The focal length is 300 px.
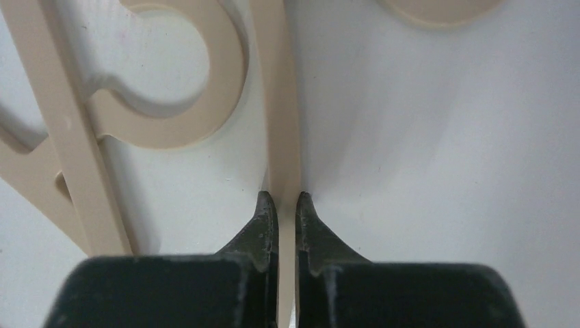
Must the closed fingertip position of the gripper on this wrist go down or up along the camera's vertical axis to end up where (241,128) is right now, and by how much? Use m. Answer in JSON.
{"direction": "up", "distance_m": 0.034}

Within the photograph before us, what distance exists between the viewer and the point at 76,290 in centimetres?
3.1

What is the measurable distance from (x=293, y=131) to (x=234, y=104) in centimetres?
3.0

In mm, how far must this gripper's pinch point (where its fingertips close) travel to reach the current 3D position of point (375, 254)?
59

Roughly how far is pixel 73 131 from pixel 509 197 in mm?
220

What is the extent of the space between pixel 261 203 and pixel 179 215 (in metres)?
0.050

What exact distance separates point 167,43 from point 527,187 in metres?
0.196

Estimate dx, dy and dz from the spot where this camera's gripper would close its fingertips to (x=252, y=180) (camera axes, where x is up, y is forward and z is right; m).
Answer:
(0.008, 0.001, -0.019)

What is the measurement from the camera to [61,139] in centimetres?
13.6

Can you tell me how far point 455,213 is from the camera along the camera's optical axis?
157 mm

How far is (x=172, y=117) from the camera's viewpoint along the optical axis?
138mm

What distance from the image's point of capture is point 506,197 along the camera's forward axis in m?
0.156

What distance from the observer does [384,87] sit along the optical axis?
14.2cm

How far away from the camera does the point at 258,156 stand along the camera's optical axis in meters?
0.148

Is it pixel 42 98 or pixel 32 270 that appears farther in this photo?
pixel 32 270

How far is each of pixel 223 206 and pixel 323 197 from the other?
52 millimetres

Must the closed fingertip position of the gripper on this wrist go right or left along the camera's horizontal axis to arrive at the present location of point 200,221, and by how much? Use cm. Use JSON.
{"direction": "left", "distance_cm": 4.6}

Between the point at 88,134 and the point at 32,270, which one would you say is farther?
the point at 32,270

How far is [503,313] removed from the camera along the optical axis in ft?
0.098

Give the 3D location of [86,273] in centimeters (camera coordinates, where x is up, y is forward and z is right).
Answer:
(-1.2, 3.3, -2.3)

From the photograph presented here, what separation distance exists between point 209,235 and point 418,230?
4.42 inches

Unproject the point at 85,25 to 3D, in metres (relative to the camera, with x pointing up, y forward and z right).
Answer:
(0.063, 0.133, -0.095)

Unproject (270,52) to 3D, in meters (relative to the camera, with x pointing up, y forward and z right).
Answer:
(0.050, 0.132, -0.010)

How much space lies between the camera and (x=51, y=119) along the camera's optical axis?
13.4 centimetres

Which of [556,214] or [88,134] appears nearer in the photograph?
[88,134]
